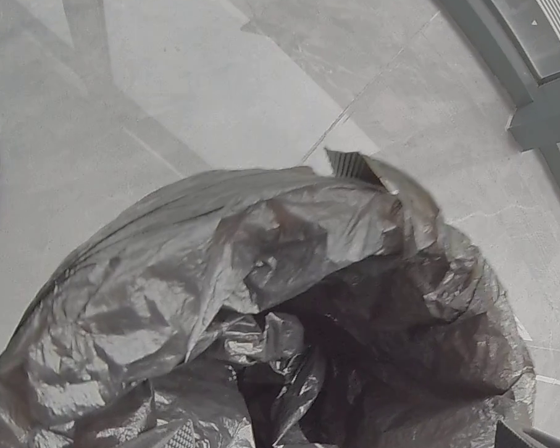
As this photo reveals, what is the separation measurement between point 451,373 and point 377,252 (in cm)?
10.1

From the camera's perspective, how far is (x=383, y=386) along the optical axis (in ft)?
0.585

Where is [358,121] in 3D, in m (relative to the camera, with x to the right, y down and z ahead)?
(0.097, -0.134, 0.400)

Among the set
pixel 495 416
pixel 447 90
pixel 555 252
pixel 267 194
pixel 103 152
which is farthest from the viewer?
pixel 555 252

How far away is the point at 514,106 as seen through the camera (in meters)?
0.561

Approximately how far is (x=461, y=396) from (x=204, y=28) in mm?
416

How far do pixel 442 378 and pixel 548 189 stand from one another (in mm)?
726

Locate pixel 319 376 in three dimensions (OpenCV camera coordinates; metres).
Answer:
(0.022, 0.094, 0.182)

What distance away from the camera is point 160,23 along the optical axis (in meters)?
0.323

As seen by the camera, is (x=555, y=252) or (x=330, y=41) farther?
(x=555, y=252)

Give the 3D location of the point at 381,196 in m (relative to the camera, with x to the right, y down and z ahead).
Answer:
(0.031, -0.009, 0.096)

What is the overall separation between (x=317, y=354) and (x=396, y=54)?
0.452 meters

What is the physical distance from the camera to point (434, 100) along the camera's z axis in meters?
0.463

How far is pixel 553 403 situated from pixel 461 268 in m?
0.868

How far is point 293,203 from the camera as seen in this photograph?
8.4cm

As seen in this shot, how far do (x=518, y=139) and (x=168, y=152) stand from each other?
0.642 m

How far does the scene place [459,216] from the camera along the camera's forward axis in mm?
454

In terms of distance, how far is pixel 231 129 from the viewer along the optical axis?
339 mm

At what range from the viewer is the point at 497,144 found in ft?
1.711

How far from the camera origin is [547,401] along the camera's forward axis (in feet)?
1.747

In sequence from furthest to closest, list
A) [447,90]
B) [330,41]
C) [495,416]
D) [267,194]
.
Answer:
[447,90], [330,41], [495,416], [267,194]

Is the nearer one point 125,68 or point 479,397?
point 479,397
